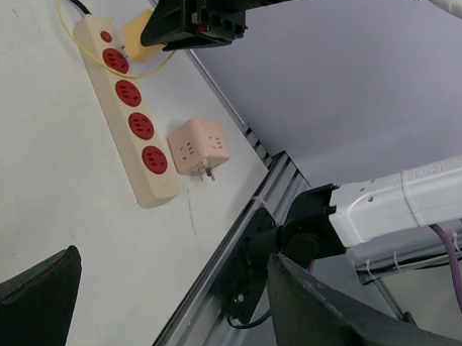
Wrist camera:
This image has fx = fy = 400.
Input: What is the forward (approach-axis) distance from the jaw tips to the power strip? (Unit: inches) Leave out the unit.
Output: 9.8
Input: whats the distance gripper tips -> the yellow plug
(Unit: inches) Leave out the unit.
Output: 14.6
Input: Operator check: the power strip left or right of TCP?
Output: left
